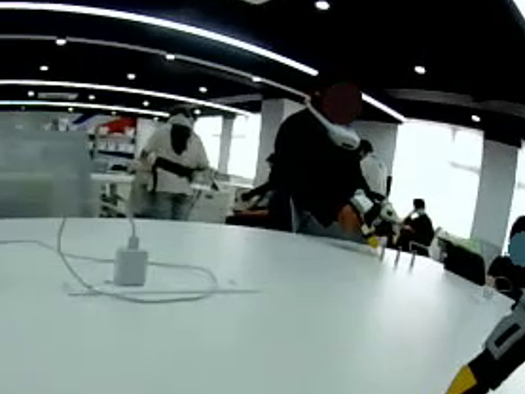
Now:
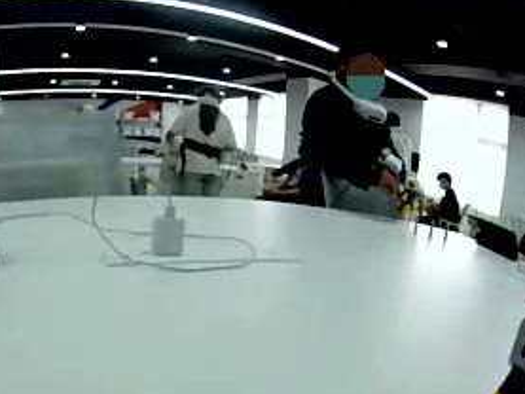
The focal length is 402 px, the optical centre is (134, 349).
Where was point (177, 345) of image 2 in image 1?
[135, 380]
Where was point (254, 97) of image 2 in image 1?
[229, 116]
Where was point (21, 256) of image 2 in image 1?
out of view
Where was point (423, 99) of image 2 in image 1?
[398, 123]
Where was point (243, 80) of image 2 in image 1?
[219, 99]
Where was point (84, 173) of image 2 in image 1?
[55, 188]
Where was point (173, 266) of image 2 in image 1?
[134, 296]
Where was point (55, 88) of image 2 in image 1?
[33, 100]
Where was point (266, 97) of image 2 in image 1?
[241, 117]
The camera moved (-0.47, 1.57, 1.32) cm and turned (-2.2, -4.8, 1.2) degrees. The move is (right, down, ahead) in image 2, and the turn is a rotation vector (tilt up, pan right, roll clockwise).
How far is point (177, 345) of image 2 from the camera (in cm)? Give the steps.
Match in image 1: (135, 380)
Lens distortion: small
With the camera's turn undone = (135, 380) rotated by (2.2, 4.8, -1.2) degrees = (169, 364)
Disparity in y = 364 - 345 = 19 px
Pixels from centre = 364 - 349 = 15 px
Depth = (focal length * move down - pixels from centre * move ahead) / disparity = (402 * 1.57 - 15 * 1.32) / 19 = (631.14 - 19.8) / 19 = 611.34 / 19 = 32.2 cm
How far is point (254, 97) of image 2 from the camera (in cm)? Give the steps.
Match in image 1: (229, 116)
Lens distortion: too large to triangulate
Depth by eye ~ 509.7 cm
